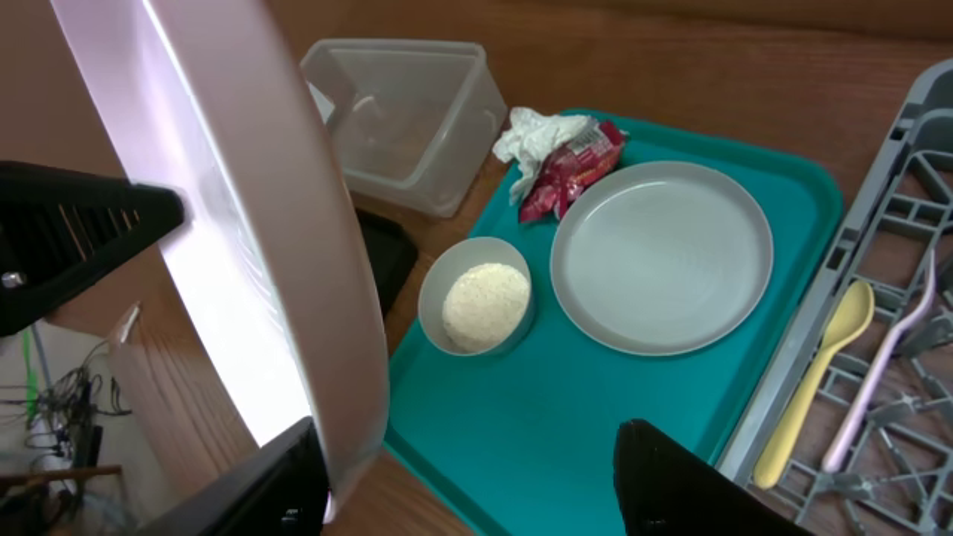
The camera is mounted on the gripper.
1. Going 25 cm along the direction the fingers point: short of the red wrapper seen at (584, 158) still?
Yep.
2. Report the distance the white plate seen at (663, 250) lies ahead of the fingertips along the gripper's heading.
33.5 cm.
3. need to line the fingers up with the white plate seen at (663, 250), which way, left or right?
Right.
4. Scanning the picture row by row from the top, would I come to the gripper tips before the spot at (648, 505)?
Yep.
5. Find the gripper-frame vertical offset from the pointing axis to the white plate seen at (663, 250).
Down by 9.9 cm.
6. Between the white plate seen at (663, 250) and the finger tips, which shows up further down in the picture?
The finger tips.
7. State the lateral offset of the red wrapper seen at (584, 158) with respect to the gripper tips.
Right by 10.5 cm.
